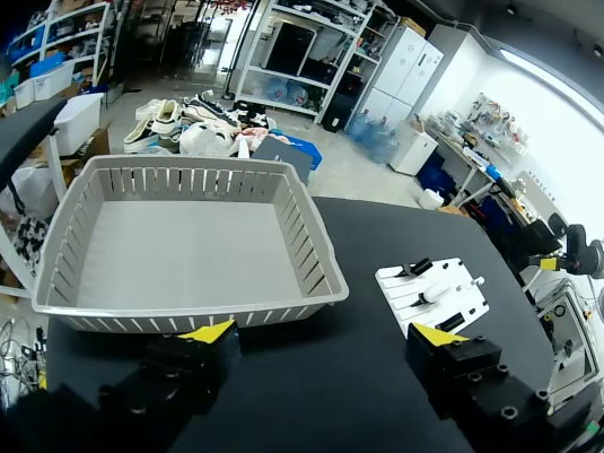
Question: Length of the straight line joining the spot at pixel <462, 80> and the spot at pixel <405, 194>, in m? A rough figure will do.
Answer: Somewhere around 2.4 m.

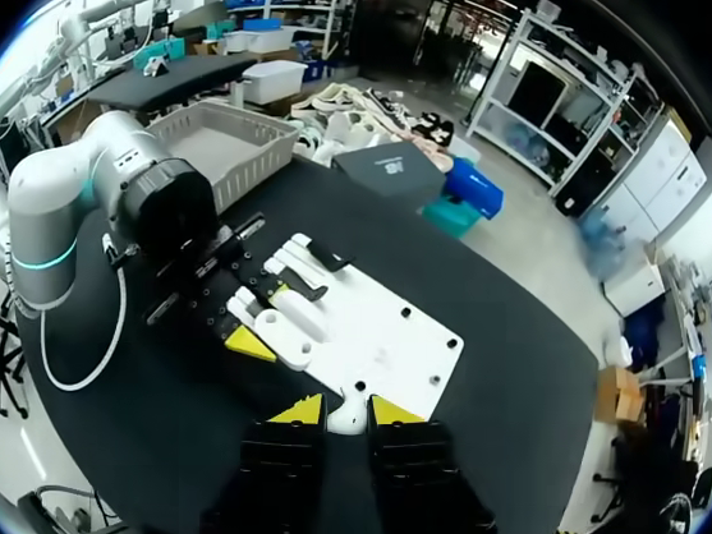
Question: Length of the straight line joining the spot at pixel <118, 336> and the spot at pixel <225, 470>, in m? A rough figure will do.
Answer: Somewhere around 0.2 m.

